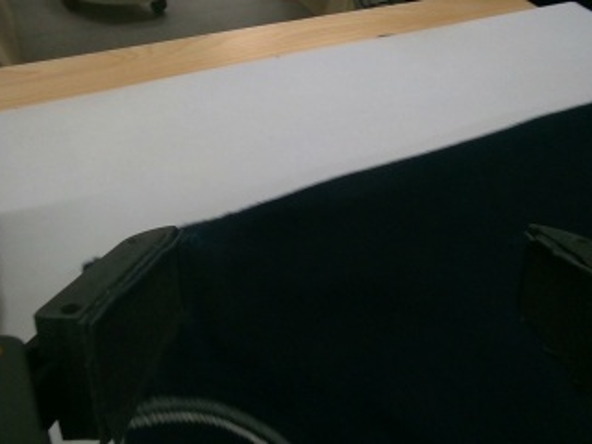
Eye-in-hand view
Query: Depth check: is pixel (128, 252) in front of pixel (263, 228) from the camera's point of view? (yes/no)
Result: Yes
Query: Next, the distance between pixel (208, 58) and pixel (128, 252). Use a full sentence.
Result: Between pixel (208, 58) and pixel (128, 252), the distance is 33.7 centimetres.
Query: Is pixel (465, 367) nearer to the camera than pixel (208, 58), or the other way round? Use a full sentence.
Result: Of pixel (208, 58) and pixel (465, 367), the camera is closer to pixel (465, 367).
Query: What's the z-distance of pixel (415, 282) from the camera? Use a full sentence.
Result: Pixel (415, 282) lies at roughly 20.9 centimetres from the camera.
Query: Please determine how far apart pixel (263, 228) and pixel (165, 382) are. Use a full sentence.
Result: Between pixel (263, 228) and pixel (165, 382), the distance is 9.2 centimetres.
